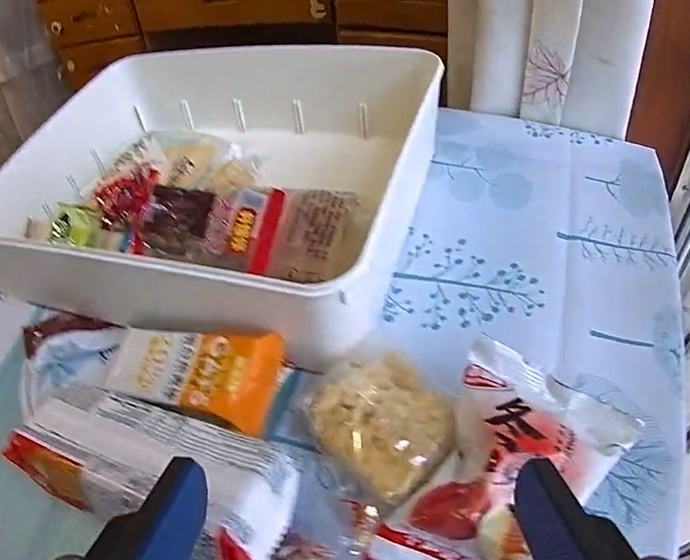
The camera's distance to the point at 675,283 comes out to 310mm.
A string stretched from the point at 220,412 to the point at 459,505 would measure 120mm.
Of the two, the point at 220,412 and the point at 58,62, the farther is the point at 58,62.
